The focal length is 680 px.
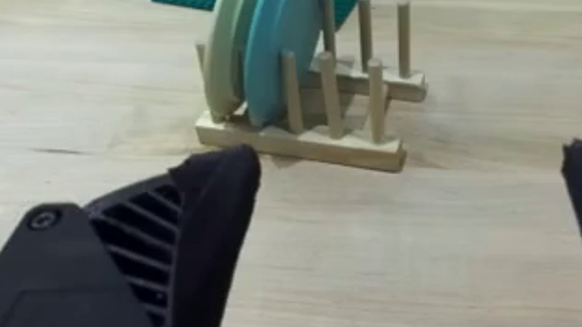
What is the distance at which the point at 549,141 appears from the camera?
398 mm

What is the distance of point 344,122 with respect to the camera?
0.43 meters

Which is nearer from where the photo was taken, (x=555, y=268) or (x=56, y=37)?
(x=555, y=268)

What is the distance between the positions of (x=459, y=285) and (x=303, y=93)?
161mm

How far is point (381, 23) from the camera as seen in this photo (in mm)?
513

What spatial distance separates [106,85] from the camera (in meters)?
0.49

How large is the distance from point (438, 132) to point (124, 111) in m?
0.20

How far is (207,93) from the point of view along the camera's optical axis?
1.273ft

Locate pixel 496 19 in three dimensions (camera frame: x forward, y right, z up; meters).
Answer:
(0.500, 0.158, 0.111)

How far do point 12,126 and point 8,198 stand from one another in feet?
0.22

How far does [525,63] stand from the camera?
45.8 centimetres

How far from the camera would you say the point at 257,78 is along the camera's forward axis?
0.37 metres

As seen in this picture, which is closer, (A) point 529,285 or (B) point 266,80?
(A) point 529,285

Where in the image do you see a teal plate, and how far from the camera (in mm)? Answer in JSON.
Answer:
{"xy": [292, 12], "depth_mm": 372}

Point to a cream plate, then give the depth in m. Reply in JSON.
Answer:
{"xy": [241, 6], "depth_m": 0.359}

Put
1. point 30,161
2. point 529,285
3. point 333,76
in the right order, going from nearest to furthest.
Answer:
point 529,285
point 333,76
point 30,161

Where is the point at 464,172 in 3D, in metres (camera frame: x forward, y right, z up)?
(0.389, 0.102, -0.006)

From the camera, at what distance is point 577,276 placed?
1.075 feet

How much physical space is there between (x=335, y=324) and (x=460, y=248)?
0.08 metres
